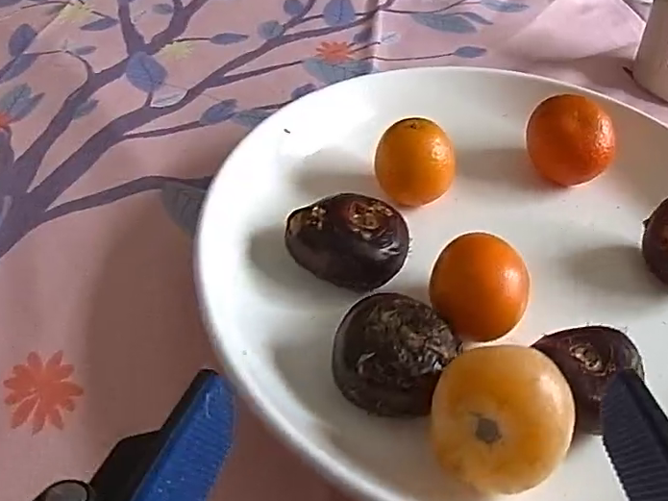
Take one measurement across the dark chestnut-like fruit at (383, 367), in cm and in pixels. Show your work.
Physical size ≈ 3.8 cm
Endpoints: (362, 409), (419, 301)
Size in the image = sqrt((419 - 362)^2 + (409 - 301)^2) = 122 px
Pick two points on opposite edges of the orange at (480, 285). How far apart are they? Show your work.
Physical size ≈ 3.5 cm
Endpoints: (444, 249), (517, 322)
Size in the image = sqrt((517 - 444)^2 + (322 - 249)^2) = 103 px
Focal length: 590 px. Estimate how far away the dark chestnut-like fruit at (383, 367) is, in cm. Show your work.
Distance from the camera = focal length * physical size / size in the image = 590 * 3.8 / 122 = 18.4 cm
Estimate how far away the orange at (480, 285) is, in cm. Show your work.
Distance from the camera = focal length * physical size / size in the image = 590 * 3.5 / 103 = 20.0 cm
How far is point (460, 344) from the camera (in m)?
0.197
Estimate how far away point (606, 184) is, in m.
0.296
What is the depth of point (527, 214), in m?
0.272
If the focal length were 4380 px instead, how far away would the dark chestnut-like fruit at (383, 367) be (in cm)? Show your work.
Distance from the camera = focal length * physical size / size in the image = 4380 * 3.8 / 122 = 136.4 cm
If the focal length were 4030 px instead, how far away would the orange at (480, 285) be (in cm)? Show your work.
Distance from the camera = focal length * physical size / size in the image = 4030 * 3.5 / 103 = 136.9 cm
